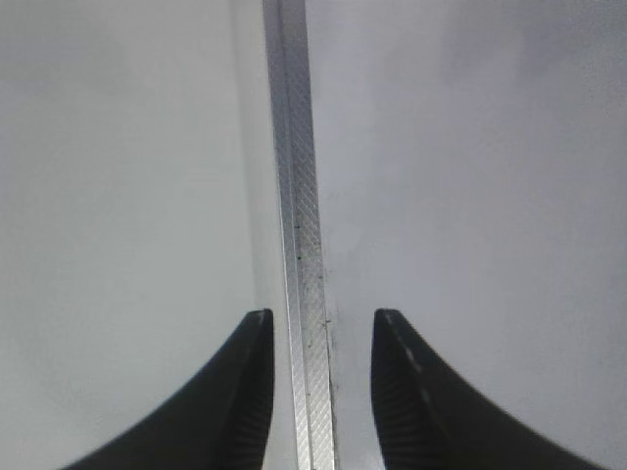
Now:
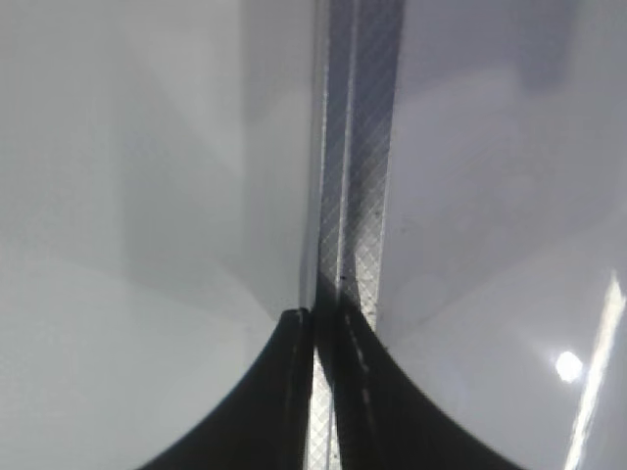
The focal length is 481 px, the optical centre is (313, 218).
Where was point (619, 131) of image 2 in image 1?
[447, 130]
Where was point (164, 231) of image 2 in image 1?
[202, 210]
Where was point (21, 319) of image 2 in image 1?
[133, 264]
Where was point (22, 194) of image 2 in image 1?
[134, 194]
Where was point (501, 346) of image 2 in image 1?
[408, 270]
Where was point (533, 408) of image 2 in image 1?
[442, 316]
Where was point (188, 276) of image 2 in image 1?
[217, 235]
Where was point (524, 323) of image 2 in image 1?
[420, 254]
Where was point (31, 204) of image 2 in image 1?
[139, 199]
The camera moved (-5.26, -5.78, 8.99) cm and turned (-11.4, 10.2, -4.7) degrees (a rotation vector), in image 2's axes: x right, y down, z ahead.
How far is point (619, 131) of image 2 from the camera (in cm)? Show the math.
In image 1: (447, 130)
Lens distortion: small
Corrected for the turn = (447, 130) rotated by (11.4, -10.2, 4.7) degrees = (374, 39)
Parallax in x = 374 - 619 = -245 px
Pixels from centre = 374 - 313 = 61 px
Depth = (focal length * move right - pixels from centre * move ahead) / parallax = (481 * (-5.26) - 61 * 8.99) / (-245) = (-2530.06 - 548.39) / (-245) = -3078.45 / (-245) = 12.6 cm
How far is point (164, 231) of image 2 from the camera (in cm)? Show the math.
In image 1: (202, 210)
Lens distortion: small
Corrected for the turn = (202, 210) rotated by (11.4, -10.2, 4.7) degrees = (108, 95)
Parallax in y = 95 - 231 = -136 px
Pixels from centre = 95 - 218 = -123 px
Depth = (focal length * move down - pixels from centre * move ahead) / parallax = (481 * (-5.78) - (-123) * 8.99) / (-136) = (-2780.18 - (-1105.77)) / (-136) = -1674.41 / (-136) = 12.3 cm
